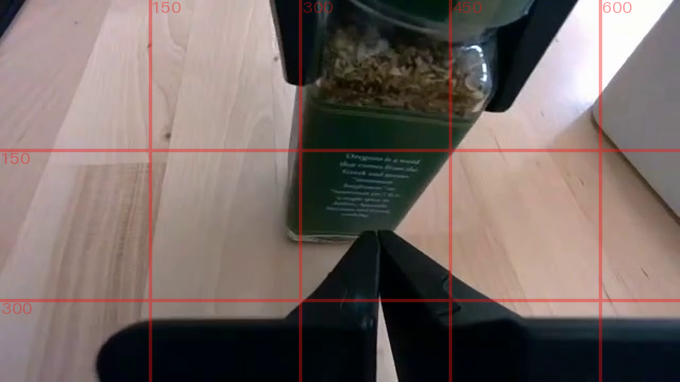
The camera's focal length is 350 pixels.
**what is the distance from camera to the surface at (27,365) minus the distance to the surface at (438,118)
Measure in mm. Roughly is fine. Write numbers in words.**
thirty-two millimetres

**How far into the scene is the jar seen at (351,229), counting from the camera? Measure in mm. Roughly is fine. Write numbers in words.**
one hundred twenty millimetres

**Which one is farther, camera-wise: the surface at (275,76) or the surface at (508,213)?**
the surface at (275,76)

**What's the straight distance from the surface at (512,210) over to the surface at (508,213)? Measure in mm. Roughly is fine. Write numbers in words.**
three millimetres

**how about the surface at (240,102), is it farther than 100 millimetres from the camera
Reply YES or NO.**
YES

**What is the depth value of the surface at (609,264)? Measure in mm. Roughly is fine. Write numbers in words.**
one hundred fifty-four millimetres

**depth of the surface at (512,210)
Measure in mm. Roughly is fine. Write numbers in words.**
one hundred sixty-four millimetres

